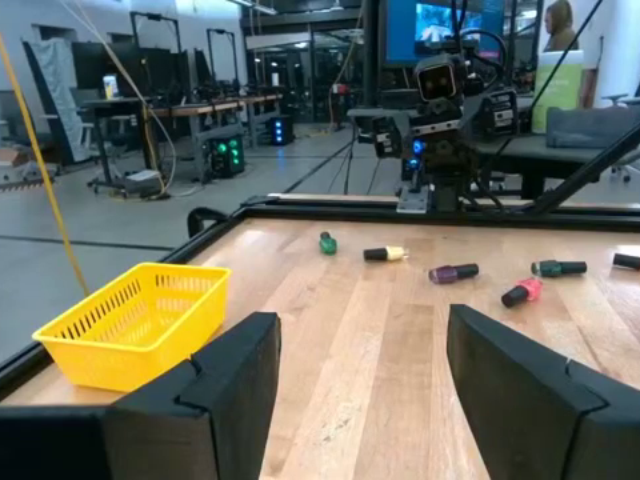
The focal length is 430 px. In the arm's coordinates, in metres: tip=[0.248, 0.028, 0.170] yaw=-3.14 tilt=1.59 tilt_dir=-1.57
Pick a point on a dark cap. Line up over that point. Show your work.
Dark cap: at (515, 295)
Going straight down, the gripper lands: below the image
Error right in the image ≈ 0.189 m
Error up in the image ≈ 0.327 m
Image right, in the arm's axes = (cos(yaw), sin(yaw)) = (cos(-3.14), sin(-3.14)) = (-1.000, -0.002)
Image up, in the arm's axes = (-sin(yaw), cos(yaw)) = (0.002, -1.000)
Move = error right * image right + error up * image up = 0.189 * (-1.000, -0.002) + 0.327 * (0.002, -1.000) = (-0.188, -0.327) m
Target = tip + move = (0.248, 0.028) + (-0.188, -0.327) = (0.060, -0.299) m
Length of the move = sqrt((-0.188)^2 + (-0.327)^2) = 0.377 m
Lined up already (within 0.02 m)? 0.377 >= 0.02, so no
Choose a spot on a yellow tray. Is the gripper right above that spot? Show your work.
Yellow tray: at (148, 319)
Going straight down, the gripper lands: below the image
Error right in the image ≈ -0.207 m
Error up in the image ≈ 0.314 m
Image right, in the arm's axes = (cos(yaw), sin(yaw)) = (cos(-3.14), sin(-3.14)) = (-1.000, -0.002)
Image up, in the arm's axes = (-sin(yaw), cos(yaw)) = (0.002, -1.000)
Move = error right * image right + error up * image up = -0.207 * (-1.000, -0.002) + 0.314 * (0.002, -1.000) = (0.208, -0.314) m
Target = tip + move = (0.248, 0.028) + (0.208, -0.314) = (0.456, -0.286) m
Length of the move = sqrt(0.208^2 + (-0.314)^2) = 0.377 m
Lined up (within 0.02 m)? 0.377 >= 0.02, so no
